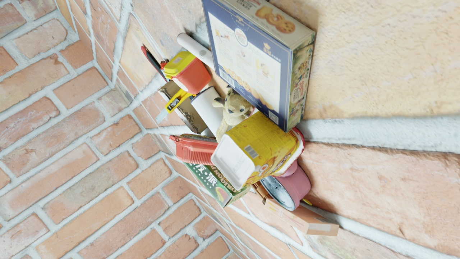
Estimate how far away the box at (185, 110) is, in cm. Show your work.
Opposite edges: (166, 82), (205, 129)
Physical size ≈ 17.4 cm
Size in the image = sqrt((205 - 166)^2 + (129 - 82)^2) = 61 px
Focal length ≈ 330 px
Distance from the camera = focal length * physical size / size in the image = 330 * 17.4 / 61 = 94.1 cm
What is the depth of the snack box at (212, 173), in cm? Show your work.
Opposite edges: (182, 134), (240, 198)
Physical size ≈ 27.1 cm
Size in the image = sqrt((240 - 182)^2 + (198 - 134)^2) = 86 px
Distance from the camera = focal length * physical size / size in the image = 330 * 27.1 / 86 = 104.0 cm
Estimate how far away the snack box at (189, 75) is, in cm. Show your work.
Opposite edges: (172, 58), (202, 89)
Physical size ≈ 9.8 cm
Size in the image = sqrt((202 - 172)^2 + (89 - 58)^2) = 43 px
Distance from the camera = focal length * physical size / size in the image = 330 * 9.8 / 43 = 75.2 cm
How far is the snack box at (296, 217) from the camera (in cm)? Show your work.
Opposite edges: (265, 198), (336, 236)
Physical size ≈ 17.4 cm
Size in the image = sqrt((336 - 265)^2 + (236 - 198)^2) = 81 px
Distance from the camera = focal length * physical size / size in the image = 330 * 17.4 / 81 = 70.9 cm
